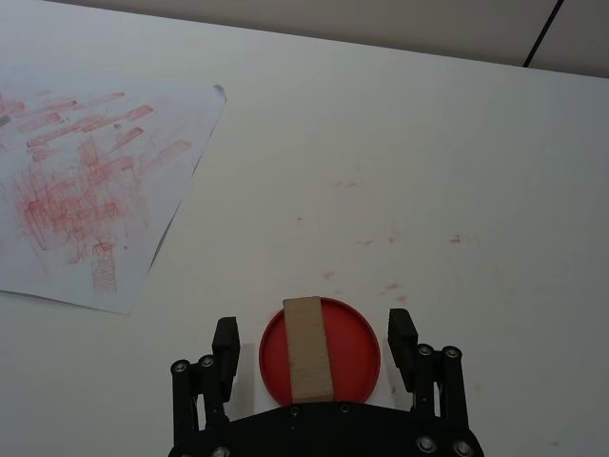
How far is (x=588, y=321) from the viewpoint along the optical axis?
0.211 metres

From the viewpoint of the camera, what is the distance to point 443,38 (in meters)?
0.358

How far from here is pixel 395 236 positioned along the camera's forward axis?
242 mm

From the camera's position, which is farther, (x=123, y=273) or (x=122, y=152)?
(x=122, y=152)

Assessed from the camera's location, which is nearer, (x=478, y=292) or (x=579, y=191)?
(x=478, y=292)

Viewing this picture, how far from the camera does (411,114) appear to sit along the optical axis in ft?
1.002

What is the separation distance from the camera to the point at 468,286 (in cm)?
22.3

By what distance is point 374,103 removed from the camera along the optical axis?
313 mm

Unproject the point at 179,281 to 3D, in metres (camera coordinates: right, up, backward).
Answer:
(-0.074, -0.032, -0.224)

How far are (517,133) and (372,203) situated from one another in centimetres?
13.8

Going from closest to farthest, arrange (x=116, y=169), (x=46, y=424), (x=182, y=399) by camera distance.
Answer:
(x=182, y=399)
(x=46, y=424)
(x=116, y=169)

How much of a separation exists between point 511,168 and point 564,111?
0.285 ft

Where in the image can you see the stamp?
[308,348]

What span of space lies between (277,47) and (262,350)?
291 millimetres

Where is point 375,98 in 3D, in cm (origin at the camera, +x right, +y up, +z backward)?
(6.1, 11.0, -31.7)

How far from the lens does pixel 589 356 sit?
0.658 feet

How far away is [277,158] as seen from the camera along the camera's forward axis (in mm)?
280

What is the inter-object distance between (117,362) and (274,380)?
0.280 ft
